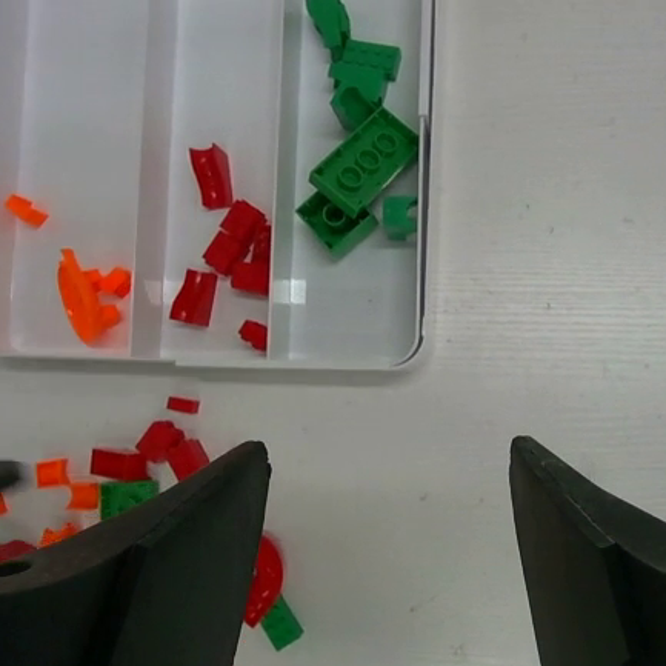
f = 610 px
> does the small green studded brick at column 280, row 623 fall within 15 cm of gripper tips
no
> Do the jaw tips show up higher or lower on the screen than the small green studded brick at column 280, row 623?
higher
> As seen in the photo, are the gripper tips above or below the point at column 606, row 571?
above
